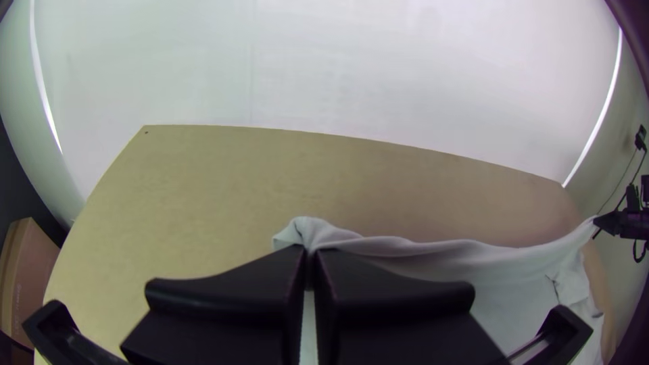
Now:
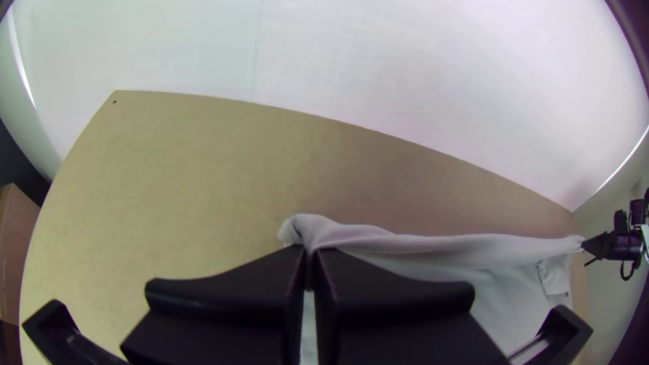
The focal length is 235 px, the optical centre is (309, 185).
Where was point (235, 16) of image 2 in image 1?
[237, 65]
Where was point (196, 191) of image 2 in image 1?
[220, 179]
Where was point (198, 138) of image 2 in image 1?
[218, 150]
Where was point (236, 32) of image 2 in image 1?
[239, 76]
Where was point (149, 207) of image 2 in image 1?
[186, 191]
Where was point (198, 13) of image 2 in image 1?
[212, 64]
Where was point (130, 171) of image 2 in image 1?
[168, 172]
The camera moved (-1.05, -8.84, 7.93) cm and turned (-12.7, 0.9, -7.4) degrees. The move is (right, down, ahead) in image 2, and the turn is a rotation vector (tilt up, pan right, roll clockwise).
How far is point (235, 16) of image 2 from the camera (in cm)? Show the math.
In image 1: (237, 65)
Lens distortion: too large to triangulate
Depth by eye ≈ 17.9 cm
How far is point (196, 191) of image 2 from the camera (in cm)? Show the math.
In image 1: (220, 179)
Lens distortion: too large to triangulate
Depth by eye ≈ 18.9 cm
